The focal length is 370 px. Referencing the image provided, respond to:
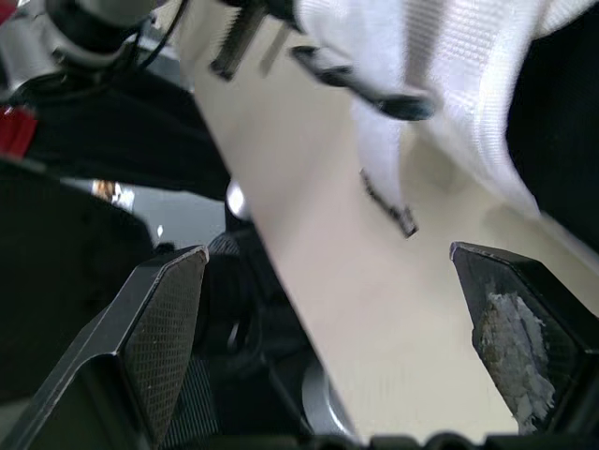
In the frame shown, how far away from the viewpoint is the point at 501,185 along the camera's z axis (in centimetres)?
8.9

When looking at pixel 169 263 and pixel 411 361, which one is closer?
pixel 169 263

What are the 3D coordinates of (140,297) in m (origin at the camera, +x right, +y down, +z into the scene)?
(-0.030, 0.013, 0.069)

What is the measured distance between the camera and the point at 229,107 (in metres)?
0.249

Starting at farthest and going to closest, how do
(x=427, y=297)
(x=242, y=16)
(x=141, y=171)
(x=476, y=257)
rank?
(x=141, y=171) > (x=242, y=16) > (x=427, y=297) > (x=476, y=257)

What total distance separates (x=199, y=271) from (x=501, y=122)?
0.083m

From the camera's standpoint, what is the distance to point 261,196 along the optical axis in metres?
0.217

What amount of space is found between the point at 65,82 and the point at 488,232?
1.055 ft

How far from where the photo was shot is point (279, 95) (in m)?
0.210

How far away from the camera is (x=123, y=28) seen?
264mm

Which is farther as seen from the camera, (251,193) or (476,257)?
(251,193)

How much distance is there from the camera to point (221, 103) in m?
0.257

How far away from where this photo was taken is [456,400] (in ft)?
0.413

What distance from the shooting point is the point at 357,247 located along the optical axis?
0.533ft

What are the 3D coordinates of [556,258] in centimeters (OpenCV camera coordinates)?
(7.3, 0.9, 10.4)

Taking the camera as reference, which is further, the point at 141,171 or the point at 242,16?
the point at 141,171

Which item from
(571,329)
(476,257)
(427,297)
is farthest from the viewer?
(427,297)

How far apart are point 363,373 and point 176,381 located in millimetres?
99

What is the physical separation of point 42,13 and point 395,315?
317mm

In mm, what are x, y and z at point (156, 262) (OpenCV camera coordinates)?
(-33, 8, 82)

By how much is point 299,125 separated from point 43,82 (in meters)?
0.223

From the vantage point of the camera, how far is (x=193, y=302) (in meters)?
0.095
